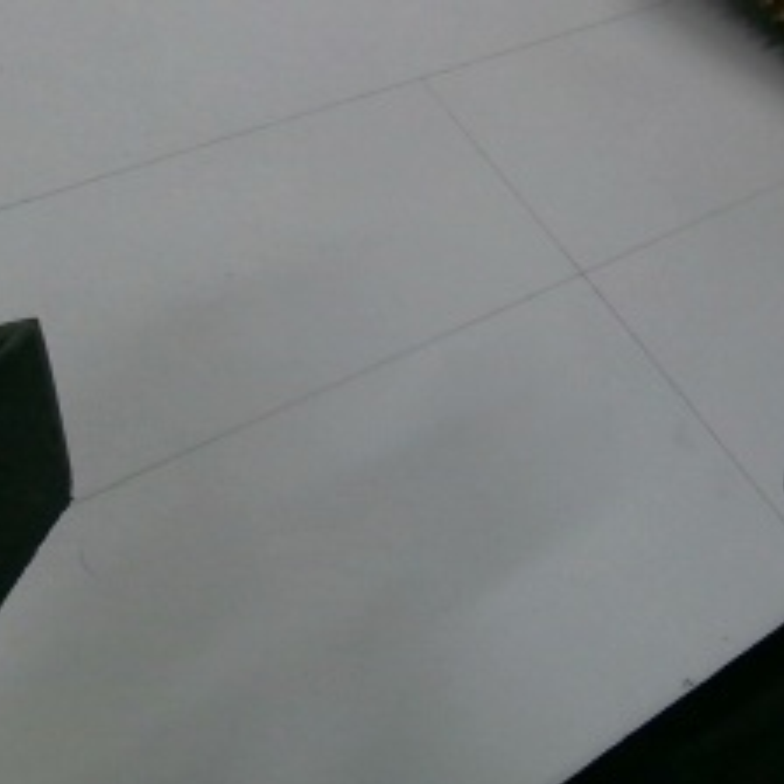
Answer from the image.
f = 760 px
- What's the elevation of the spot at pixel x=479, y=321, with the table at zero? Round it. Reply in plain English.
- Measured up from the table, the spot at pixel x=479, y=321 is at 0cm.
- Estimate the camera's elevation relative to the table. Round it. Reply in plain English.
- The lens's height over the table is 17cm.
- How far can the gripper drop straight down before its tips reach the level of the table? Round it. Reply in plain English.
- The fingertips are 8cm off the table.
